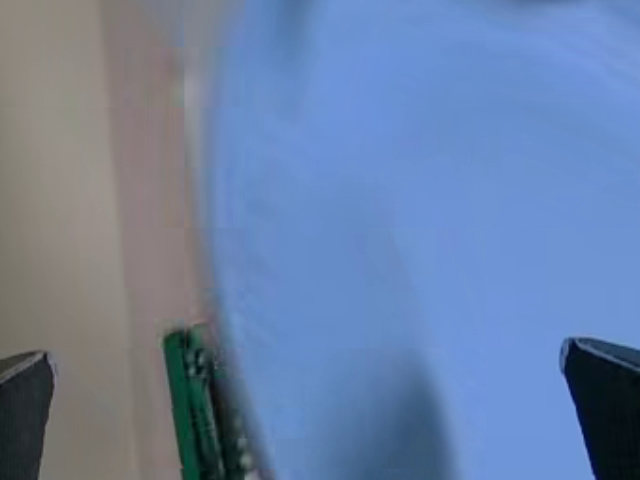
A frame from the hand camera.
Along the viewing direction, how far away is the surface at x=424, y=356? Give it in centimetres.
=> Approximately 12.9 centimetres.
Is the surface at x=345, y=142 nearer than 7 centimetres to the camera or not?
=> No.
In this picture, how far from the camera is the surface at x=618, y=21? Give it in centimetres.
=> Approximately 21.5 centimetres.
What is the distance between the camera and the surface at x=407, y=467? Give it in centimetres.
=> Approximately 11.4 centimetres.
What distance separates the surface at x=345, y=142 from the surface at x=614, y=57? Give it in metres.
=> Approximately 0.104 metres.
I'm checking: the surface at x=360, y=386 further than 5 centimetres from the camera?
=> Yes.
